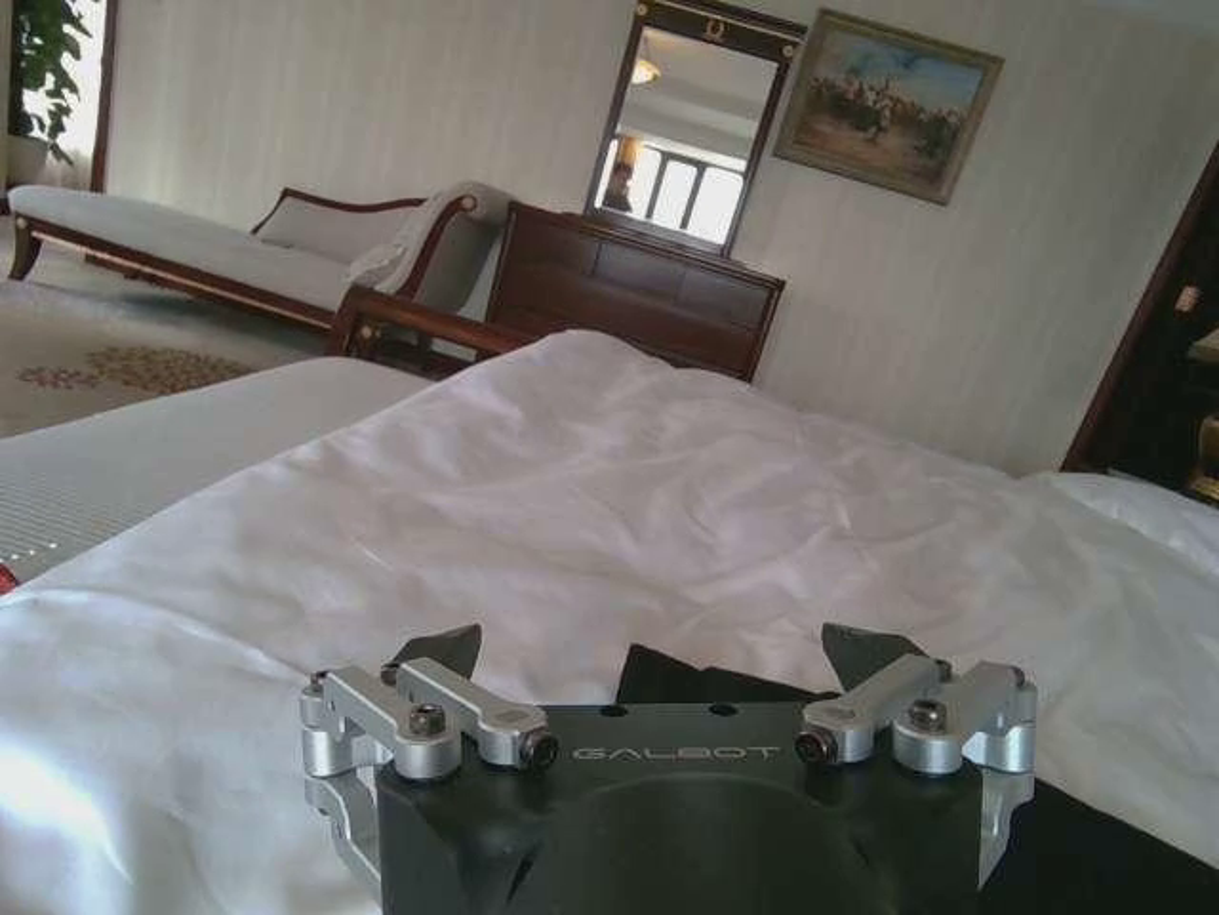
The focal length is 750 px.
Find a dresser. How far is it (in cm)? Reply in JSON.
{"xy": [696, 309], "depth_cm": 308.1}
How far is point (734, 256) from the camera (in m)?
3.458
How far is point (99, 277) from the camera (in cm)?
349.7
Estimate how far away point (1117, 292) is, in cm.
333.0
